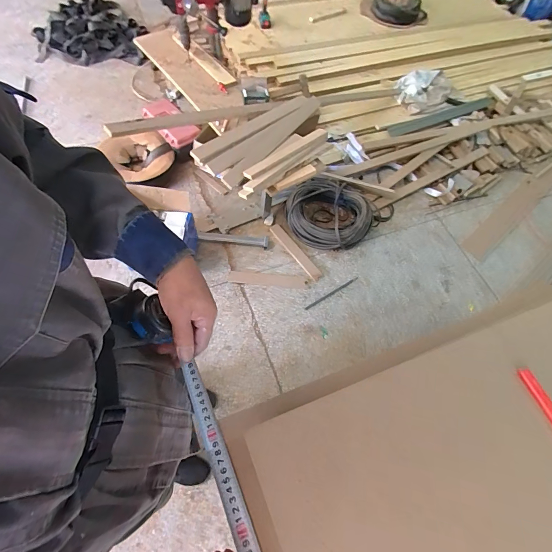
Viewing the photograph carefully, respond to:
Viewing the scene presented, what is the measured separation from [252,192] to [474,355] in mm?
977

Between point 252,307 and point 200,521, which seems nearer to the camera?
point 200,521

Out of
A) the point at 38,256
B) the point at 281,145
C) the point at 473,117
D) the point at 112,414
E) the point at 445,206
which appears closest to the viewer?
the point at 38,256

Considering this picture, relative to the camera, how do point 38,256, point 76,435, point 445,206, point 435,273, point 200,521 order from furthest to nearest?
point 445,206 > point 435,273 > point 200,521 > point 76,435 > point 38,256

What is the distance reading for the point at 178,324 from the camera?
39.0cm

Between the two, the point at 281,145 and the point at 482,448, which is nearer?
the point at 482,448

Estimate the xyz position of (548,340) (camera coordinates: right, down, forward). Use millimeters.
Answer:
(353, 84, 424)

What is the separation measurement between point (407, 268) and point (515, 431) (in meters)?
1.426

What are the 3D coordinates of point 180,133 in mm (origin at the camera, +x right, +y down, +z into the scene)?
(-541, -802, 1809)

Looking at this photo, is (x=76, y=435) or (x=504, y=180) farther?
(x=504, y=180)

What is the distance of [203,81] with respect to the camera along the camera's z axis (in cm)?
164.6

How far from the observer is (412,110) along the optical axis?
219.0cm

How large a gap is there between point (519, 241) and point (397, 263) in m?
0.741

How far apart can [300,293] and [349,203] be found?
60.7 centimetres

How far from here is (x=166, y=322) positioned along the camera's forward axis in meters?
0.395

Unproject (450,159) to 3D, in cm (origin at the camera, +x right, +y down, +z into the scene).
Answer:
(107.2, -71.6, 202.5)

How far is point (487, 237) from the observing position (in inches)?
72.35

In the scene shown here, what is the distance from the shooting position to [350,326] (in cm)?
152.4

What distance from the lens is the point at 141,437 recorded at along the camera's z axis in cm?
36.1

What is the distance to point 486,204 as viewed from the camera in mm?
1948

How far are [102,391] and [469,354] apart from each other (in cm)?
40.8

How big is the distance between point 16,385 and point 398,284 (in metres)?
1.658

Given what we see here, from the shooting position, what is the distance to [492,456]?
344mm
